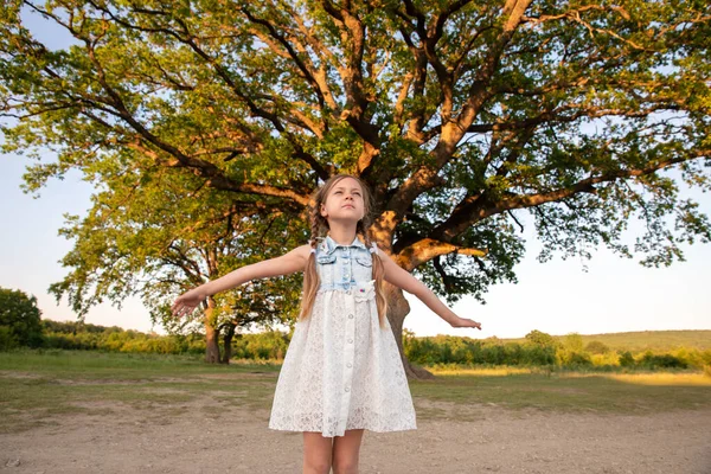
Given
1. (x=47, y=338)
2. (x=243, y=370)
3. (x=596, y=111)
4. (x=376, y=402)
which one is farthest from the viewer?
(x=47, y=338)

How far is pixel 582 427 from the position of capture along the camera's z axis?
9102 millimetres

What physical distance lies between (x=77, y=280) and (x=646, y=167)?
82.8 feet

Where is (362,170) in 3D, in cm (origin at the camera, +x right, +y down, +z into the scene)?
(17, -176, 1570)

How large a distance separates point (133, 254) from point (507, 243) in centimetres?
1317

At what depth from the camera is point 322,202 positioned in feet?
12.8

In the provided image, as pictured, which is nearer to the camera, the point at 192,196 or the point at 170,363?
the point at 192,196

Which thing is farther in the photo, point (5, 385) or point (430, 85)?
point (430, 85)

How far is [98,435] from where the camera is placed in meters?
7.09

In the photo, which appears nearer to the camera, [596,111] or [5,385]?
[5,385]

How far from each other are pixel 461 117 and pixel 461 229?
12.2 feet

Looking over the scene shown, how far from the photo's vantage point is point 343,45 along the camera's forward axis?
15.7 meters

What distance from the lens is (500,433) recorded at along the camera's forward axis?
826 centimetres

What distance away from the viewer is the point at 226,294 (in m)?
24.1

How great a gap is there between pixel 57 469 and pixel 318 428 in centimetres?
338

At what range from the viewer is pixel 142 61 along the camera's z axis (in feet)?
52.5

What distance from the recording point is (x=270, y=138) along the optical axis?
51.0 feet

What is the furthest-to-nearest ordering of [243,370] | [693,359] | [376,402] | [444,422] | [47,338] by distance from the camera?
[47,338]
[693,359]
[243,370]
[444,422]
[376,402]

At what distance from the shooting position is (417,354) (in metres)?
33.2

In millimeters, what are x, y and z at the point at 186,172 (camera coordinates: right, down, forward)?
(-4883, -1868, 17281)

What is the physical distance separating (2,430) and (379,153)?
35.4 feet

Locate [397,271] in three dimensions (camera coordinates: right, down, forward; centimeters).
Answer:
(28, 23, 401)

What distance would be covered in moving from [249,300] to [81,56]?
52.7ft
